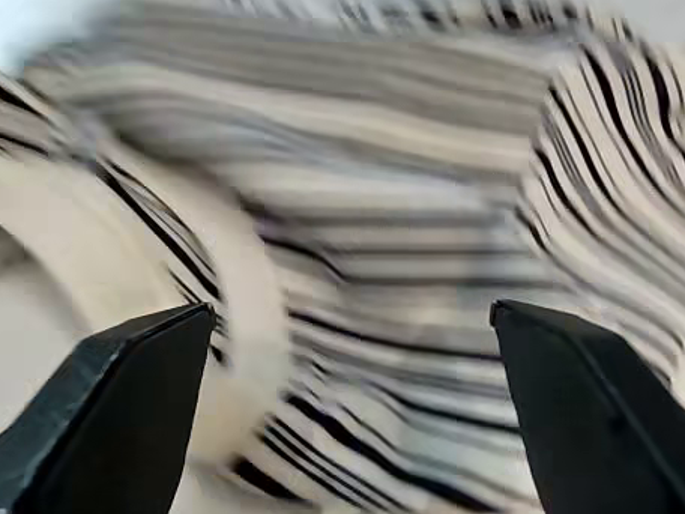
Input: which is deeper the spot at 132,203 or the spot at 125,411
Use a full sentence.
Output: Between the spot at 132,203 and the spot at 125,411, the more distant from the lens is the spot at 132,203.
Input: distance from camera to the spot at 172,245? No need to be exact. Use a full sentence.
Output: From the viewpoint of this photo, the spot at 172,245 is 16 centimeters away.
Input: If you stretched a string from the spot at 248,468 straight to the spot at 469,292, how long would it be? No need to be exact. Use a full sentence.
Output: The distance separating the spot at 248,468 and the spot at 469,292 is roughly 9 centimeters.
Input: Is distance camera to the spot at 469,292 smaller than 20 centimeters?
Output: Yes
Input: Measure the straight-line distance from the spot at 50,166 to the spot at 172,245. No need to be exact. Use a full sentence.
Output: As the crow flies, the spot at 50,166 to the spot at 172,245 is 6 centimeters.
